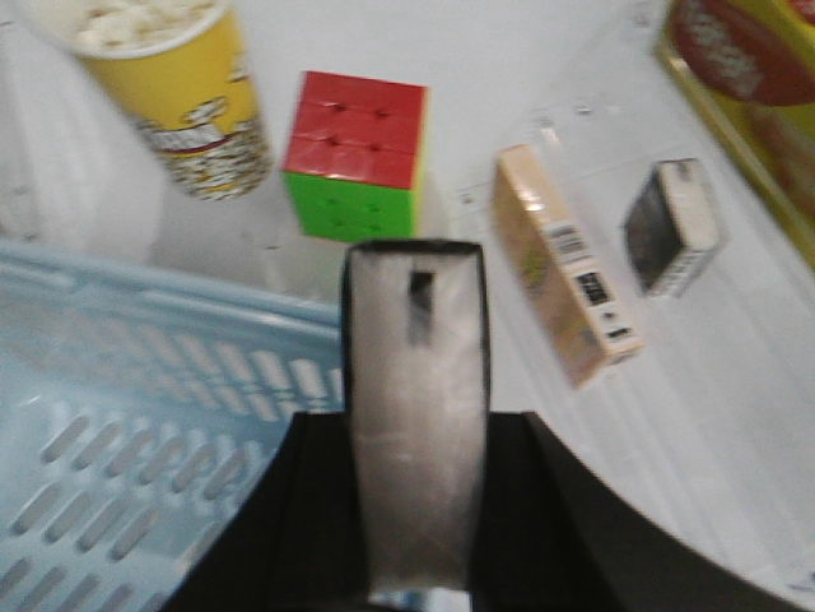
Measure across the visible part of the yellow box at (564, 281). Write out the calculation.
Actual size ≈ 15.1 cm
Edges: (498, 157), (607, 363)
Size in pixels = √((607 − 498)² + (363 − 157)²) = 233 px
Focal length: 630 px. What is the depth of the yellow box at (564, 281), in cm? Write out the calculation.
Depth = focal length × actual size ÷ size in pixels = 630 × 15.1 ÷ 233 = 40.8 cm
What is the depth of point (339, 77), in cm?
43.2
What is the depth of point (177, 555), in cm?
39.4
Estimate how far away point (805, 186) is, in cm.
30.8
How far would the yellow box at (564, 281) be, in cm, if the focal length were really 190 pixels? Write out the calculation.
Depth = focal length × actual size ÷ size in pixels = 190 × 15.1 ÷ 233 = 12.3 cm
